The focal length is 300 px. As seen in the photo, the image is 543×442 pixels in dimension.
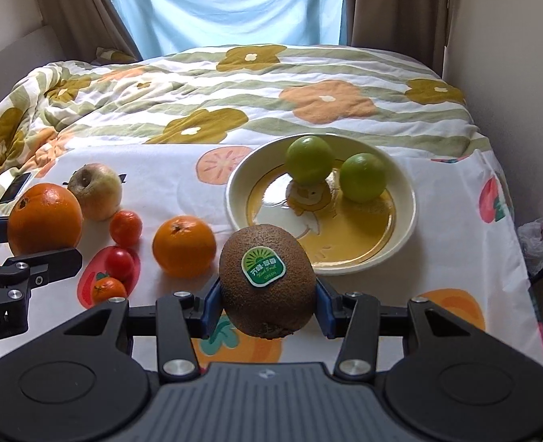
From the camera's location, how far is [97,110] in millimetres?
963

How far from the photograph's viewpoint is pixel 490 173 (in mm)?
305

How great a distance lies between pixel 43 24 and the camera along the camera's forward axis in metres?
1.080

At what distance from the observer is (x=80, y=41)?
1.296m

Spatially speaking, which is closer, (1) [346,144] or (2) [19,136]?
(1) [346,144]

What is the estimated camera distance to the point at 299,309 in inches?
4.68

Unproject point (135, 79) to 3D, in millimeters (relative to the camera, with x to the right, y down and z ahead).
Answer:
(-559, -578, 1040)

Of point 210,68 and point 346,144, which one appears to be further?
point 210,68

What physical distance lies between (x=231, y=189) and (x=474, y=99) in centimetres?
113.9

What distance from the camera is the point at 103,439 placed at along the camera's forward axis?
1.35 inches

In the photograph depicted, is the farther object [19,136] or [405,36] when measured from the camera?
[405,36]

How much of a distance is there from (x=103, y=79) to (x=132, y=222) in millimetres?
1191

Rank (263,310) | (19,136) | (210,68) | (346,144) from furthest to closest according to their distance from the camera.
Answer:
(210,68) > (19,136) > (346,144) > (263,310)

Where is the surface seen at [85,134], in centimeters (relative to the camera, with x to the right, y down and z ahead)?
(-65.3, -30.1, 87.5)

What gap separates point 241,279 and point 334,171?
0.859 ft

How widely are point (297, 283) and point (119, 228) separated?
0.802ft

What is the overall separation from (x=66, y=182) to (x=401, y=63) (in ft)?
3.992

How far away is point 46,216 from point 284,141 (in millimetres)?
282

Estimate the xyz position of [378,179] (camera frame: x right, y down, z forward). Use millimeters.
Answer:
(110, -42, 291)

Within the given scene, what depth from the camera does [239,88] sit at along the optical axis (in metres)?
0.923

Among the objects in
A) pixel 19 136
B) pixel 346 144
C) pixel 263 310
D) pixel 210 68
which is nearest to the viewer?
pixel 263 310

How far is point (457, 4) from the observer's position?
0.848m

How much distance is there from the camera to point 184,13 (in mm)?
1298
